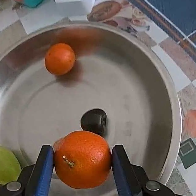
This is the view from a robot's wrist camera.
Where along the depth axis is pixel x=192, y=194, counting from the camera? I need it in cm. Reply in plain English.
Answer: The depth of pixel x=192, y=194 is 15.1 cm.
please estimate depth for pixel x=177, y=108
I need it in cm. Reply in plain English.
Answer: The depth of pixel x=177, y=108 is 15.2 cm.
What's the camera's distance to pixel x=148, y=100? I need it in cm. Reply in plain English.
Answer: The depth at pixel x=148, y=100 is 18.6 cm.
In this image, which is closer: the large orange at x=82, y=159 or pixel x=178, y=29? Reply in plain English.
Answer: From the camera's viewpoint, the closer of the large orange at x=82, y=159 and pixel x=178, y=29 is the large orange at x=82, y=159.
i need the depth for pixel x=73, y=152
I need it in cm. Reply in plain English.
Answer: Measured from the camera, pixel x=73, y=152 is 11.3 cm away.
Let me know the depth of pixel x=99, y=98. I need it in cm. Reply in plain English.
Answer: The camera is separated from pixel x=99, y=98 by 20.6 cm.
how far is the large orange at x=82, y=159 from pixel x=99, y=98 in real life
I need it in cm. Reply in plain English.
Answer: A straight line from pixel x=99, y=98 to the large orange at x=82, y=159 would be 10.3 cm long.
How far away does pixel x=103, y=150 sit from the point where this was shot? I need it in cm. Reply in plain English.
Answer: The camera is separated from pixel x=103, y=150 by 11.6 cm.
